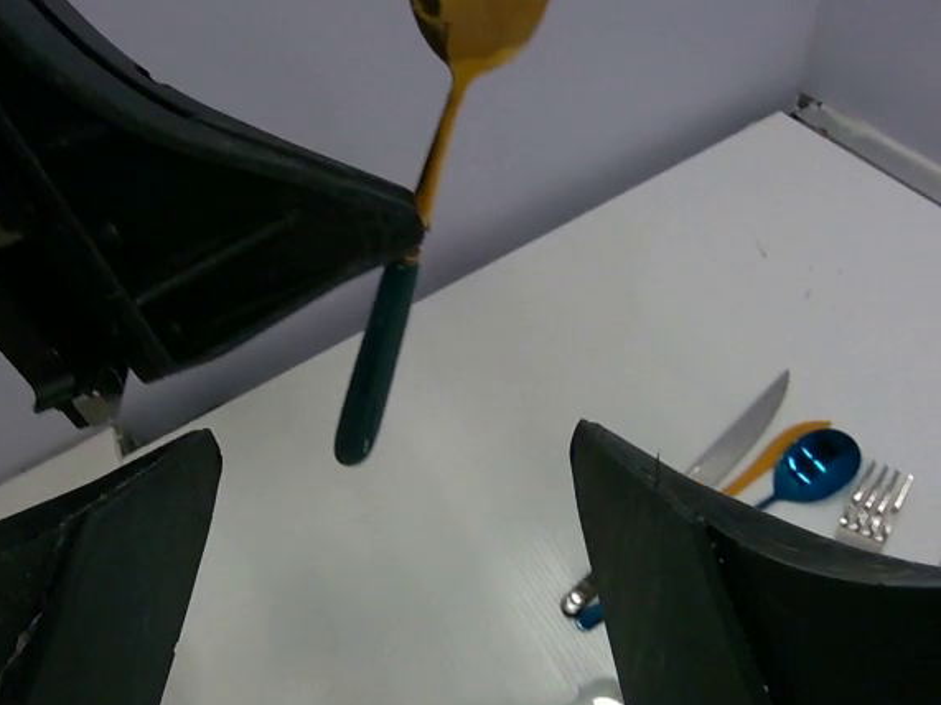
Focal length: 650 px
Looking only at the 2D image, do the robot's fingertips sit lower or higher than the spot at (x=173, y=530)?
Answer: higher
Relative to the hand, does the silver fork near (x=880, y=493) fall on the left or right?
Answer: right
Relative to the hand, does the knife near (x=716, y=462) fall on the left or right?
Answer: right
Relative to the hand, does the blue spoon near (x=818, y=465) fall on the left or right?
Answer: right
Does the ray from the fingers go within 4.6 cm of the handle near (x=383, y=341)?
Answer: yes
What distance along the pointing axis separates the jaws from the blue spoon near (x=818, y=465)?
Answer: 0.125 m
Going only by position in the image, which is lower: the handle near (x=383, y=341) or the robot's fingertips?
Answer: the robot's fingertips
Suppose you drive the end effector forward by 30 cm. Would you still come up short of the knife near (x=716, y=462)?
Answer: no
